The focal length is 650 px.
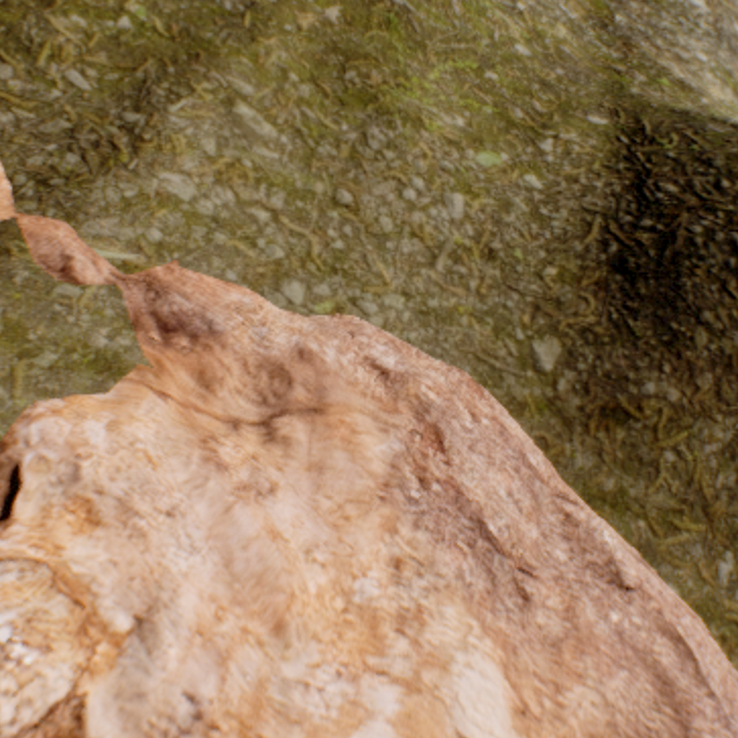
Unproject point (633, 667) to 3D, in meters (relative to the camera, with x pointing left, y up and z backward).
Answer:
(-7.44, -8.16, -19.35)

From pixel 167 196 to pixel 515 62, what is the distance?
74.9 feet

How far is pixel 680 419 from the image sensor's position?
81.8ft

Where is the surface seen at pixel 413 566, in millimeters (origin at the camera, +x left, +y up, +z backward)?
(-1260, -5177, -18653)

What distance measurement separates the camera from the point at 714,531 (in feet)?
79.6

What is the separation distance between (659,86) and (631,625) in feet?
107

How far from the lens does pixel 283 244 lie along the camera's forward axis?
2391 centimetres

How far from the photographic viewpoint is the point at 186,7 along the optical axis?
27661mm

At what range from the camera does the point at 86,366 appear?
765 inches

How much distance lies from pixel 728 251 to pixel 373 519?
1973 cm

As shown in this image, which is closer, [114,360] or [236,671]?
[236,671]

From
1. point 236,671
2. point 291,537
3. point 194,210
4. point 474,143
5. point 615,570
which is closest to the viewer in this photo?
point 236,671

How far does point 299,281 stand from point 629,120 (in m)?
22.0

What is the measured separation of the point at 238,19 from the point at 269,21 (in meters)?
1.42

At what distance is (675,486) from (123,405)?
19.2 metres

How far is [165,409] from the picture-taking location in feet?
64.2

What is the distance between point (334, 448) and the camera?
20.0 meters

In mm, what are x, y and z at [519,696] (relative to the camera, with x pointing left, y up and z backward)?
(-3817, -8000, -17578)

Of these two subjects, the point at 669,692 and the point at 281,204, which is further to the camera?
the point at 281,204

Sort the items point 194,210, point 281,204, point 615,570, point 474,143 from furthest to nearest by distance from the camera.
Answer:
point 474,143 > point 281,204 > point 194,210 > point 615,570

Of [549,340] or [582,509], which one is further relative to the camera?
[549,340]

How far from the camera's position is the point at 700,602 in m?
23.3

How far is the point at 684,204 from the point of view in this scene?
93.1 feet
